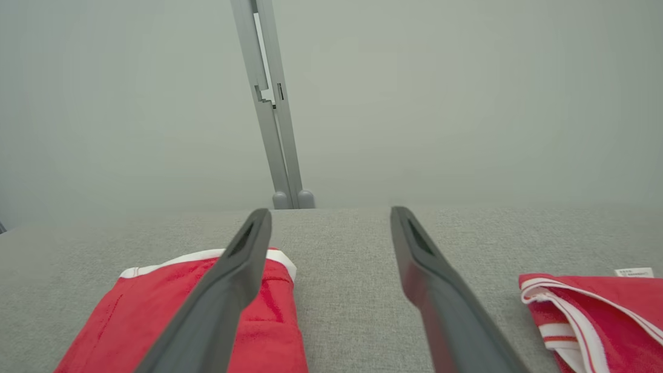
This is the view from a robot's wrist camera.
Q: Quick one: the garment seen at x=132, y=320 or the spot at x=8, y=102, which is farther out from the camera? Reply in plain English.
A: The more distant is the spot at x=8, y=102.
Q: What's the camera's distance to the spot at x=462, y=298? Reply in plain English.
A: Looks like 71 mm.
Q: Please report how much more distance separates the camera from the spot at x=9, y=109 than from the spot at x=514, y=111. Reply in plain English.
A: Just about 97 mm.
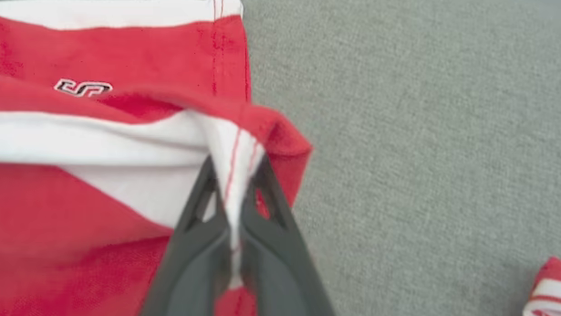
Q: What's the camera's distance to the spot at x=462, y=123? Reply in plain English.
A: Looks like 260 mm.
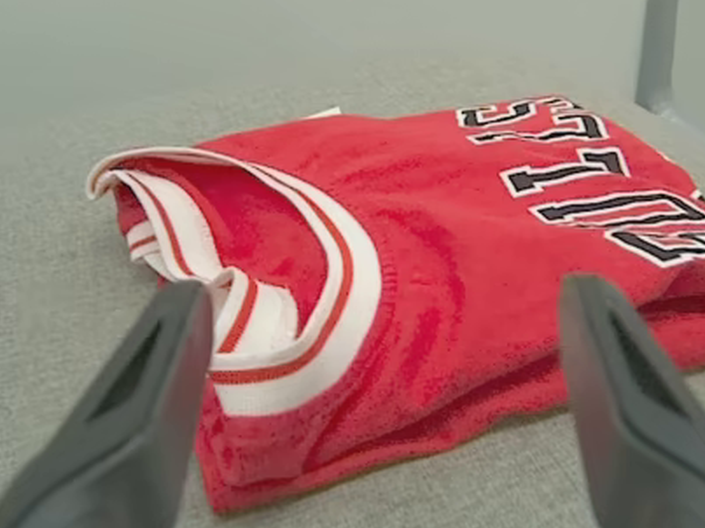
Q: What's the camera's distance to the folded red jersey seen at x=459, y=275? Reply in plain English.
A: Looks like 269 mm.
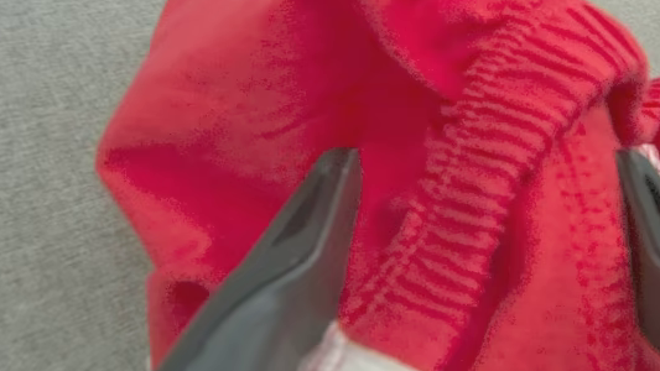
Q: What's the camera's distance to the waistband seen at x=478, y=168? Reply in plain English.
A: Looks like 86 mm.
